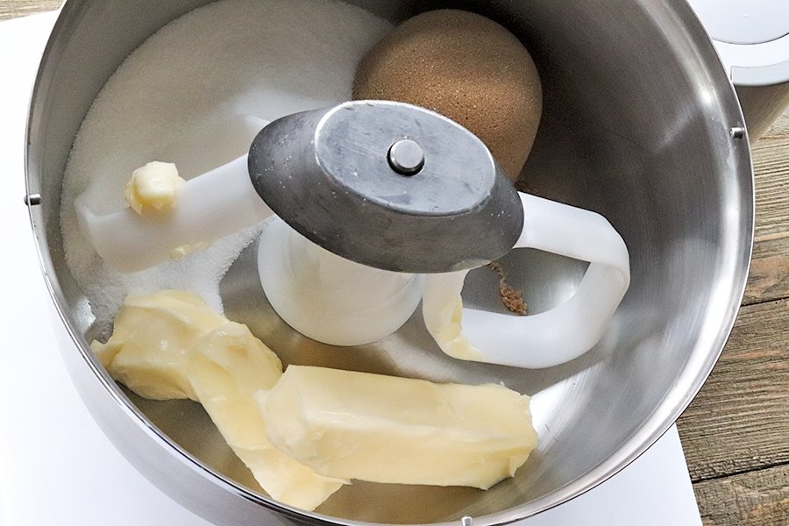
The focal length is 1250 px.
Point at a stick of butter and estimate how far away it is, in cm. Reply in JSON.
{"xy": [397, 426], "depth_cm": 51.8}
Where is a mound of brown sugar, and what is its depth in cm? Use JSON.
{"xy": [460, 78], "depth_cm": 58.7}
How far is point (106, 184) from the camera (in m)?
0.550
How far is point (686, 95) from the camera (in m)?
0.534
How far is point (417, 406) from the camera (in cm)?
53.6
